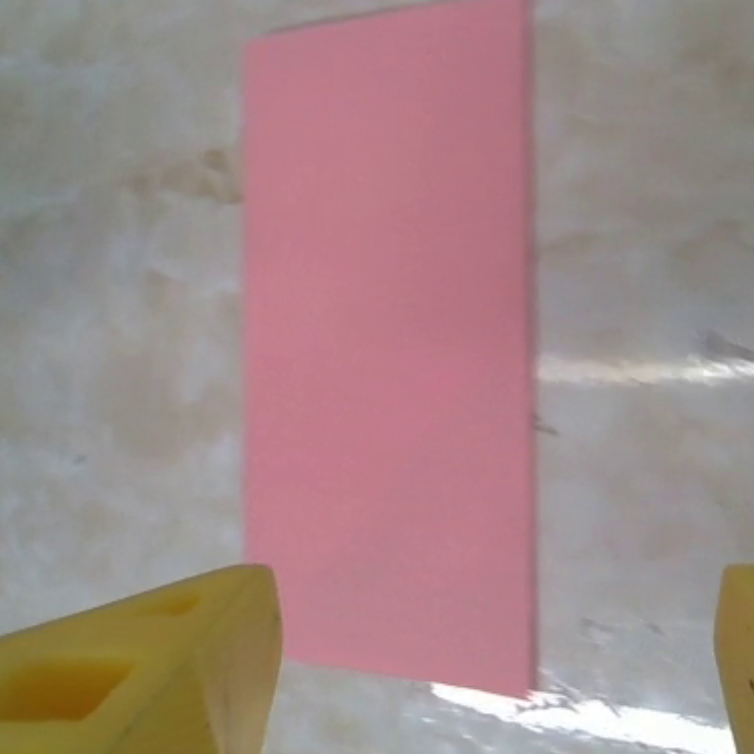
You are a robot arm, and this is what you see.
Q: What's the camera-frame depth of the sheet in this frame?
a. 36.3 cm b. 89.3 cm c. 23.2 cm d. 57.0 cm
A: c
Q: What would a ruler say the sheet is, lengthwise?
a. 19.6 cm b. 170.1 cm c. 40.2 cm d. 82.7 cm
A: a
